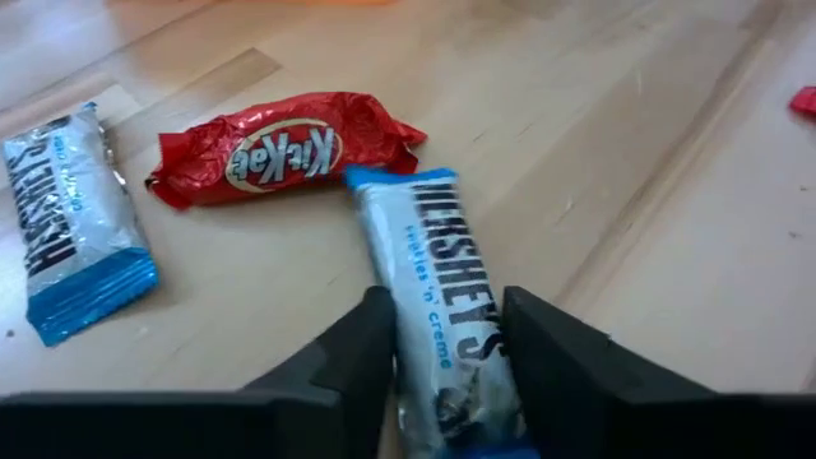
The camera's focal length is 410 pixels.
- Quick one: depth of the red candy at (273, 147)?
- 12.4 cm
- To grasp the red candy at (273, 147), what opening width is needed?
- 2.7 cm
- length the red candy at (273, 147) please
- 7.9 cm
